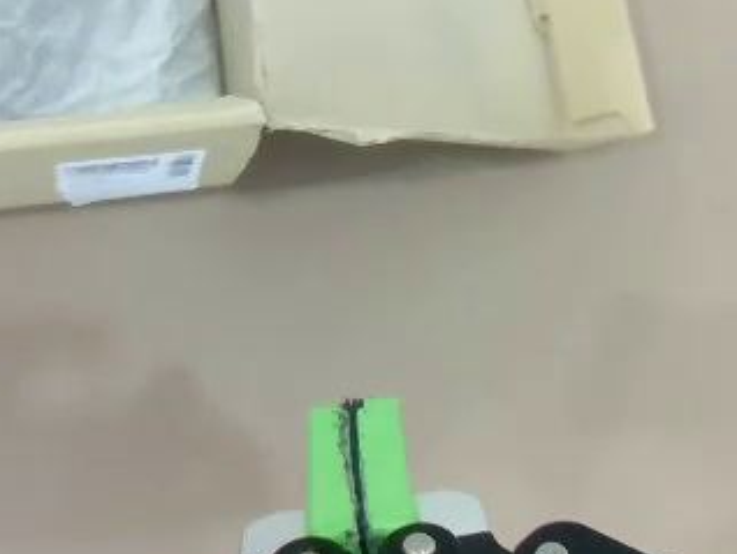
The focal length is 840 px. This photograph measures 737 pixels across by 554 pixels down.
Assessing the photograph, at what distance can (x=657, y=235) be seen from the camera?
433 millimetres

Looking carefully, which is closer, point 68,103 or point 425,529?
point 425,529

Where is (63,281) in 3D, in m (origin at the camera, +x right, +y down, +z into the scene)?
(-0.129, 0.004, 0.342)

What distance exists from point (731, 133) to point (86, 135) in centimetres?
36.9

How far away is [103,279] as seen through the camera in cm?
34.7

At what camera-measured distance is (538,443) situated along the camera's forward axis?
40.2cm

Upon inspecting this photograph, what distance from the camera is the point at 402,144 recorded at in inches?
15.43

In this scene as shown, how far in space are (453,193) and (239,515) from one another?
178 mm

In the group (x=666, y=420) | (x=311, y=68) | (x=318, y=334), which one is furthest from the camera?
(x=666, y=420)

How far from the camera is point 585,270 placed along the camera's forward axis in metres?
0.417

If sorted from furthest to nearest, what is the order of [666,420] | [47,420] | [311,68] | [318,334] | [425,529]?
[666,420] → [318,334] → [47,420] → [311,68] → [425,529]

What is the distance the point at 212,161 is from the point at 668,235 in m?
0.264

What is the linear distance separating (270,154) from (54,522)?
0.618 feet

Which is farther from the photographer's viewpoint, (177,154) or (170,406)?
(170,406)

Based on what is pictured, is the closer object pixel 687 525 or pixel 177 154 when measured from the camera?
pixel 177 154

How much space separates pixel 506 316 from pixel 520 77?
0.113 meters

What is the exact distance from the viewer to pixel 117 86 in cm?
28.7

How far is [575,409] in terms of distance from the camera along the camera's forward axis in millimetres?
409

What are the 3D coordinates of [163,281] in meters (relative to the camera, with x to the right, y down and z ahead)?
(-0.088, 0.003, 0.355)

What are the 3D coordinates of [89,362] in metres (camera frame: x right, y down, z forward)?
(-0.117, 0.038, 0.343)

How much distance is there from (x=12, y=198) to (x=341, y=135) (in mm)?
136

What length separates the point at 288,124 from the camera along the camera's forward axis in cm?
25.2

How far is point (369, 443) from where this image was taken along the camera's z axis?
0.130 m
